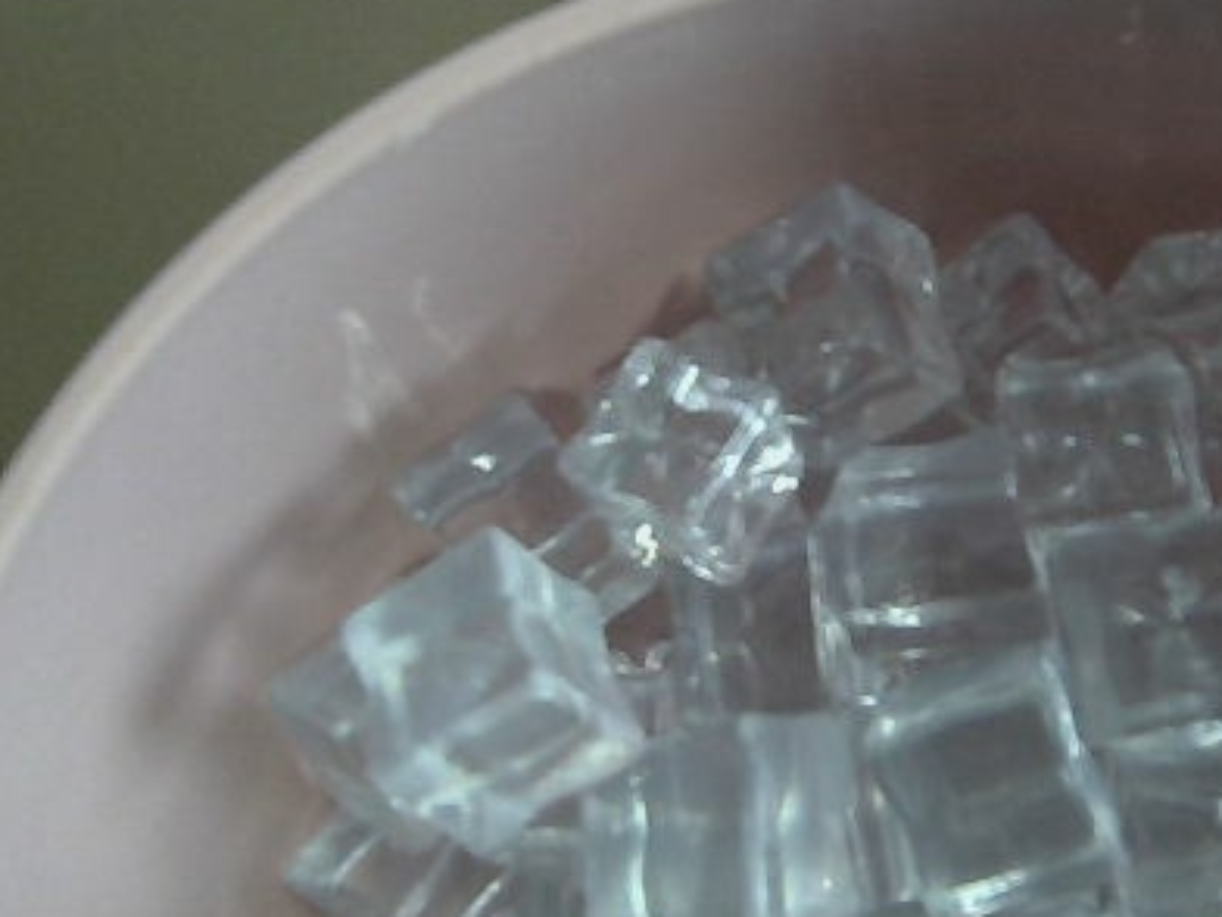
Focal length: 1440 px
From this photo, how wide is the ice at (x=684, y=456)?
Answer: 23 millimetres
